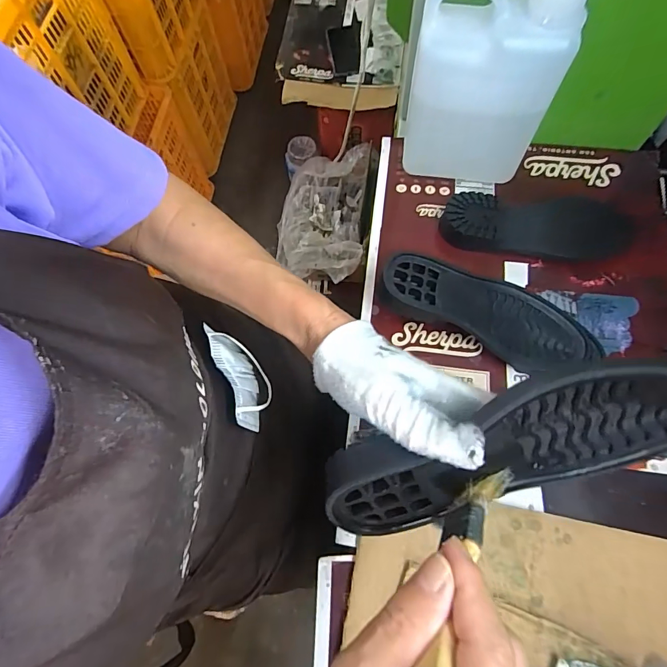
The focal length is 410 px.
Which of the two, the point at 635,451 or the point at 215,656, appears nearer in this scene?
the point at 635,451

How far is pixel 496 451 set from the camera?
0.217m

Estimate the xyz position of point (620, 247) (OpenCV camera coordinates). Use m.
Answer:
(0.312, -0.094, 0.444)

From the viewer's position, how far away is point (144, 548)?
0.173m

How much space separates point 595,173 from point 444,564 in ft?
1.653

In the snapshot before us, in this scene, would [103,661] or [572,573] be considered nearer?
[103,661]

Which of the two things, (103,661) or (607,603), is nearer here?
(103,661)

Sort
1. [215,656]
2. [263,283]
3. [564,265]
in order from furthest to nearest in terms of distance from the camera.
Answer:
[215,656] > [564,265] > [263,283]

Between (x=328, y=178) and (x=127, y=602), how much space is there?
3.806ft

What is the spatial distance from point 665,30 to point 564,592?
1.798 ft

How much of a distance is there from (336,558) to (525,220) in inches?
15.30

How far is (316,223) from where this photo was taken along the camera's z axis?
1.177m

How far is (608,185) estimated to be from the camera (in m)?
0.481

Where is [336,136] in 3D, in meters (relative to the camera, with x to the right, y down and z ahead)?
(0.008, -0.618, 1.283)

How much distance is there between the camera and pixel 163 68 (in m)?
1.144

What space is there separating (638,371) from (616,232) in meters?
0.337

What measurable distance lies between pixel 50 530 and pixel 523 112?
464mm

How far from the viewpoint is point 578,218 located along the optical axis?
0.453 meters

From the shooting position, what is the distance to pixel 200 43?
1333mm

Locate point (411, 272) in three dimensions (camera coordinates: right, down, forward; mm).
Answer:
(74, -58, 390)

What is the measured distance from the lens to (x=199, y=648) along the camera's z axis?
1.013 m

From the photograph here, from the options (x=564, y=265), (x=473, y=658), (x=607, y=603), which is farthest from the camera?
(x=564, y=265)

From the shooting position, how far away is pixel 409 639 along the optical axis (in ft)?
0.495
